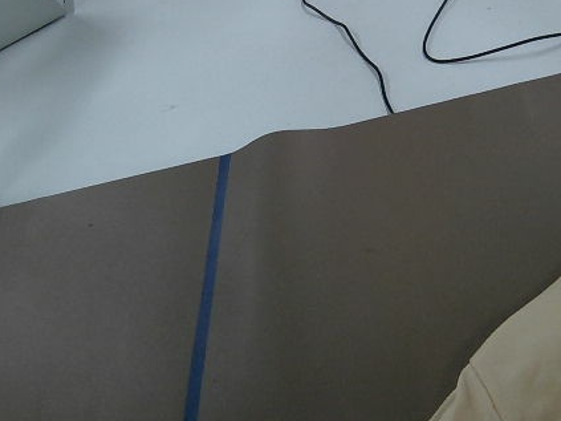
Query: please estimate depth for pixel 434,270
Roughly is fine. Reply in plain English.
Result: The depth at pixel 434,270 is 380 mm.
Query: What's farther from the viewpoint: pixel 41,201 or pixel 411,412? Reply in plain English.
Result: Of pixel 41,201 and pixel 411,412, the more distant from the viewpoint is pixel 41,201.
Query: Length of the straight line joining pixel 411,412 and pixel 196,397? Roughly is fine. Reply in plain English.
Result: The Euclidean distance from pixel 411,412 to pixel 196,397 measures 140 mm.
